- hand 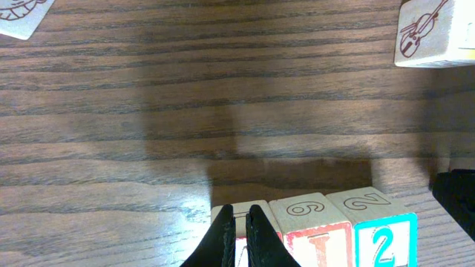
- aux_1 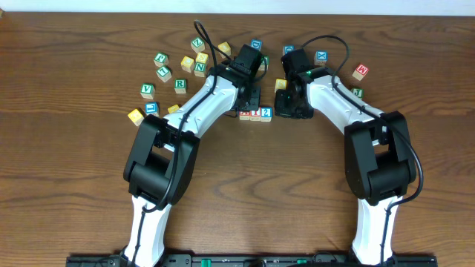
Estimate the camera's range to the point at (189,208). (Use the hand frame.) That's 12.3 cm.
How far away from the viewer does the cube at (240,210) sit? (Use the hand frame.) 12.0 cm from the camera.
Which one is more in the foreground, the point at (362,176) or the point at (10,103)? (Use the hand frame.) The point at (10,103) sits closer.
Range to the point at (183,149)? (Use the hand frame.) Approximately 11.8 cm.
